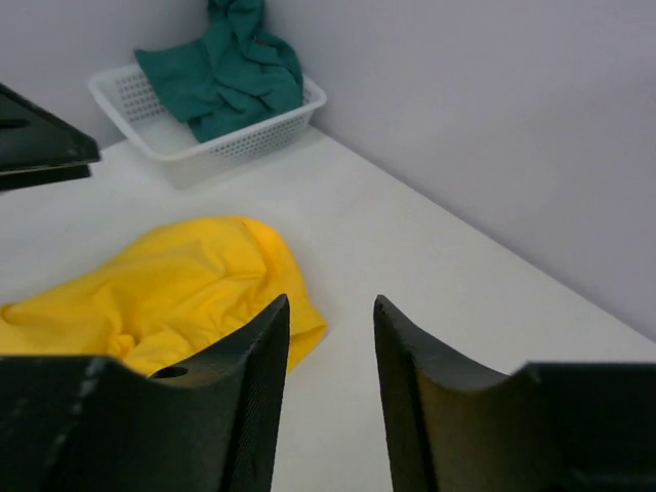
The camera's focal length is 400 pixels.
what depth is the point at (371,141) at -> Close to 77.7 cm.
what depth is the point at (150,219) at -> Close to 61.9 cm.
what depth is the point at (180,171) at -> Close to 66.9 cm.
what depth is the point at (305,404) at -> Close to 49.6 cm.
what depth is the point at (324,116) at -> Close to 81.5 cm.
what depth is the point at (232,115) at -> Close to 75.2 cm.
